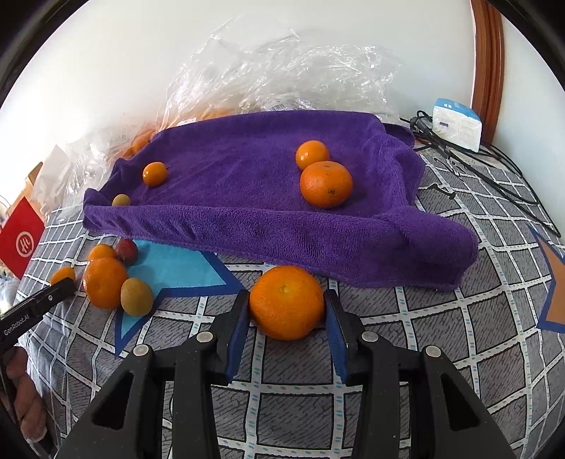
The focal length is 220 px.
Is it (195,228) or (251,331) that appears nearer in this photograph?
(251,331)

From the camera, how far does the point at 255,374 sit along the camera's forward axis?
99mm

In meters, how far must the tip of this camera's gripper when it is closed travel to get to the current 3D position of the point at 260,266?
0.031

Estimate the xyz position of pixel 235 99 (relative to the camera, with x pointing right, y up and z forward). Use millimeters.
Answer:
(-94, 256, 328)

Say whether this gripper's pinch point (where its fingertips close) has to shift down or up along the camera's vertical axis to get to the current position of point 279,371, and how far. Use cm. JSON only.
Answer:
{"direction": "down", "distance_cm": 3.2}

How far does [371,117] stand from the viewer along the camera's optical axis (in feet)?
0.734

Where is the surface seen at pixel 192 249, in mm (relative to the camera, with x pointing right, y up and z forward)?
(-75, -7, 161)

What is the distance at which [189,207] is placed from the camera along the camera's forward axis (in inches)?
5.40

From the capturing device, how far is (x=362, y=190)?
0.579 ft

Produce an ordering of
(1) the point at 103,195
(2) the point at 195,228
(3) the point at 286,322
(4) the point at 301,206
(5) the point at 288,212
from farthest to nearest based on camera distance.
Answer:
(1) the point at 103,195 > (4) the point at 301,206 > (2) the point at 195,228 > (5) the point at 288,212 > (3) the point at 286,322

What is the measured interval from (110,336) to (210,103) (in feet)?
1.291

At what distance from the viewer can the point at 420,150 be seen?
0.229 m

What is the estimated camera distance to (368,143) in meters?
0.200

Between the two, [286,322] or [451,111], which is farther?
[451,111]

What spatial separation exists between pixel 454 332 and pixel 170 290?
0.629 ft

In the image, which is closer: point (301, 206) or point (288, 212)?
point (288, 212)

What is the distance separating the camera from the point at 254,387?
94 millimetres

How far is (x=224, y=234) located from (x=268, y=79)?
32.1cm

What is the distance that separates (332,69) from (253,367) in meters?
0.390

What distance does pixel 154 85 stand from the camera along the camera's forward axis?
0.331 m

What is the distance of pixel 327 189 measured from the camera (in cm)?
15.2

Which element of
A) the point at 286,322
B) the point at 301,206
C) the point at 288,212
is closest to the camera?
the point at 286,322

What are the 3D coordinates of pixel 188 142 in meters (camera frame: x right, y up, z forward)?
(-0.153, 0.153, 0.289)

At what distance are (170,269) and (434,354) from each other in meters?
0.175

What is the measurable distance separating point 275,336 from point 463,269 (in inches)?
4.70

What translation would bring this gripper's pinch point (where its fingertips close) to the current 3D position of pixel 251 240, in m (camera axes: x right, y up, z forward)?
(-0.023, 0.036, 0.006)

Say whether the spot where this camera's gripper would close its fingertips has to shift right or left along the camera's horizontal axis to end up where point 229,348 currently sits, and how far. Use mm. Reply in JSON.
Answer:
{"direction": "left", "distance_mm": 22}
